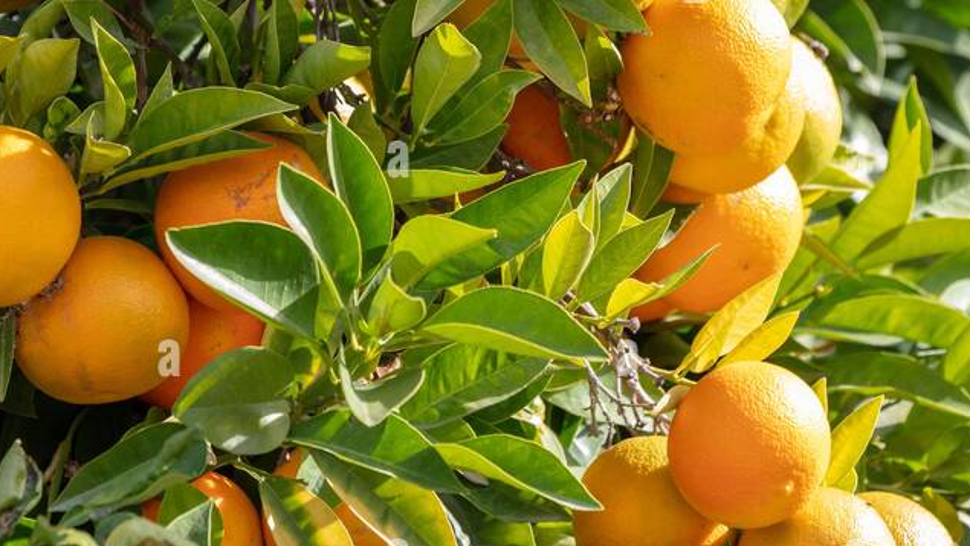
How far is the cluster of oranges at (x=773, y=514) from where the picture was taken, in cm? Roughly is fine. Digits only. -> 108
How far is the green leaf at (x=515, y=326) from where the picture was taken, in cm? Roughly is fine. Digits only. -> 103
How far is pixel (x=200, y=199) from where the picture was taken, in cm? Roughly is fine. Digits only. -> 107
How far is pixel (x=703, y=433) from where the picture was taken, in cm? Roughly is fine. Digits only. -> 109
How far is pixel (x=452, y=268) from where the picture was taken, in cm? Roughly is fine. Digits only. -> 105
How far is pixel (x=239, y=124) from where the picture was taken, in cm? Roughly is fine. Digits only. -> 106
